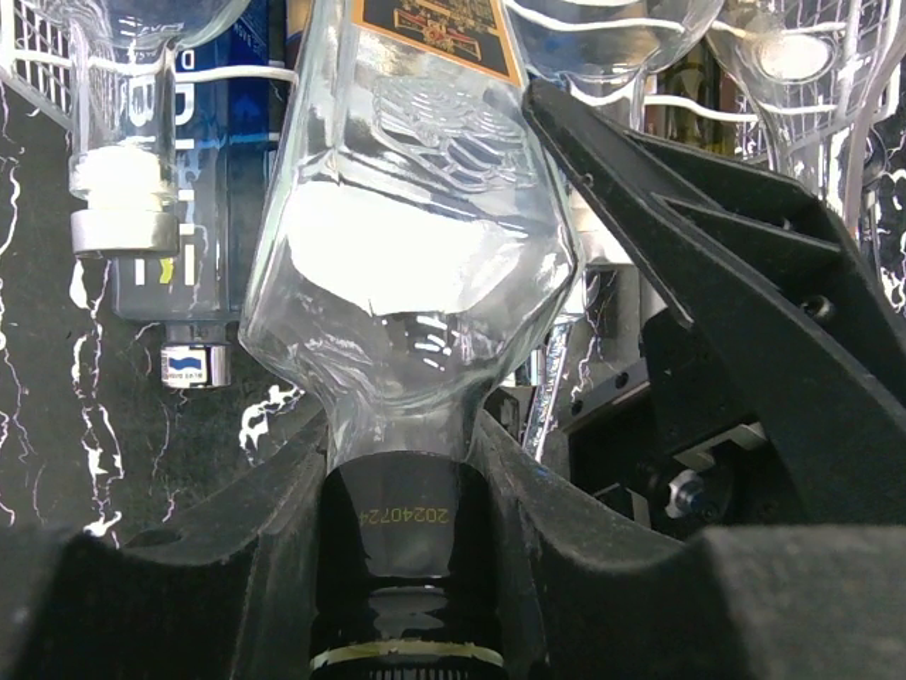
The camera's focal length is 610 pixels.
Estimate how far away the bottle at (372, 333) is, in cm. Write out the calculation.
Real span ≈ 5.8 cm
Edge pixels: (246, 311), (523, 360)
Span in the image = √((523 − 246)² + (360 − 311)²) = 281 px
Distance = focal length × real span ÷ span in the image = 610 × 5.8 ÷ 281 = 12.6 cm
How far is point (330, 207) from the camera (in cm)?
12.0
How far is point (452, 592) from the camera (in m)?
0.10
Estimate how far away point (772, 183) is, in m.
0.15
